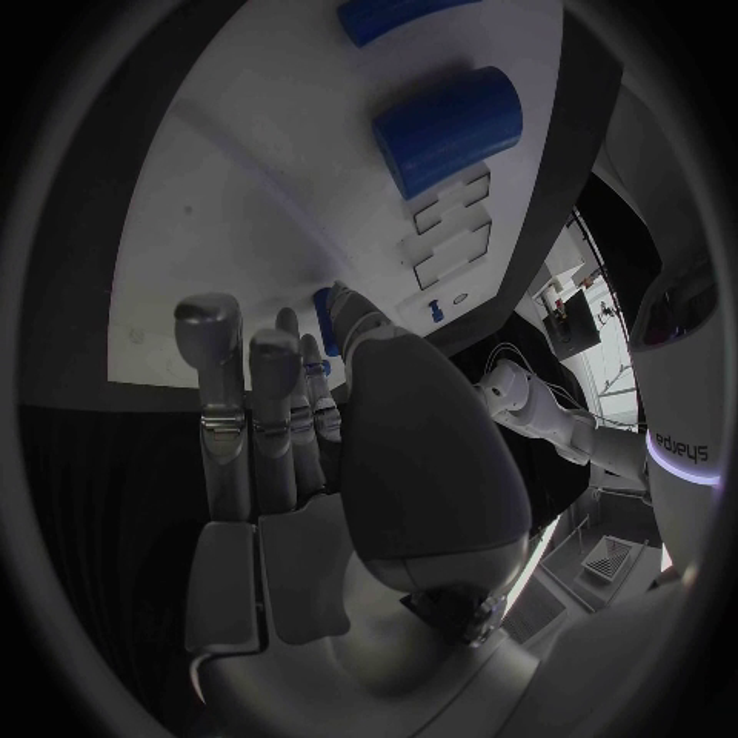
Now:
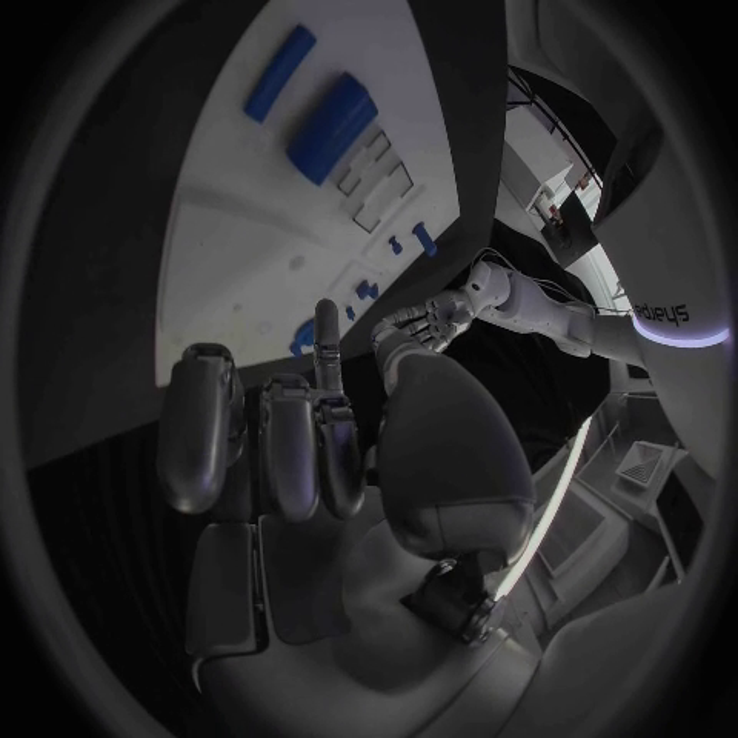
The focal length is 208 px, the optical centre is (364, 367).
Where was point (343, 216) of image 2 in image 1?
[398, 256]
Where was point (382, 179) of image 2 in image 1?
[461, 231]
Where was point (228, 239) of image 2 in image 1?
[237, 220]
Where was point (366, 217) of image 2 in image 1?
[426, 270]
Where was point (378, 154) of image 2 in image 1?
[471, 200]
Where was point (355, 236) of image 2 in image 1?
[399, 285]
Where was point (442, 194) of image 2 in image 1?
[493, 270]
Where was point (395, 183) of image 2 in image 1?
[470, 242]
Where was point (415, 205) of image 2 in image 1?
[470, 274]
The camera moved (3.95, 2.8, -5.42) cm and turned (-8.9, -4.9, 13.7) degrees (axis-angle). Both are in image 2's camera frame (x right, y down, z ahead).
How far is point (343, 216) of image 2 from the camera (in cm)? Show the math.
Match in image 1: (398, 256)
Lens distortion: too large to triangulate
Estimated depth ≈ 19.2 cm
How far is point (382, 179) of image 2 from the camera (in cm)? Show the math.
Match in image 1: (461, 231)
Lens distortion: too large to triangulate
Estimated depth ≈ 15.9 cm
